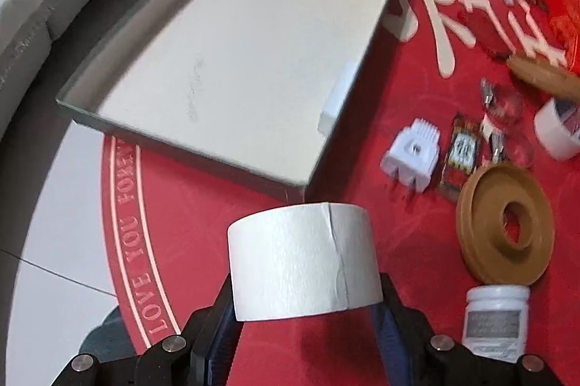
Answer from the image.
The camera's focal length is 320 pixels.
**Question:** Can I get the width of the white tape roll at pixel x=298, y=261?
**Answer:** 0.029m

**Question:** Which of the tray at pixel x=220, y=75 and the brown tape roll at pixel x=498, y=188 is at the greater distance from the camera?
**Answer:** the tray

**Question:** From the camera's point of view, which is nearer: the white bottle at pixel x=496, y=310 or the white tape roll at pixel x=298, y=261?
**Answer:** the white tape roll

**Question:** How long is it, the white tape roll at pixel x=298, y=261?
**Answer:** 0.043m

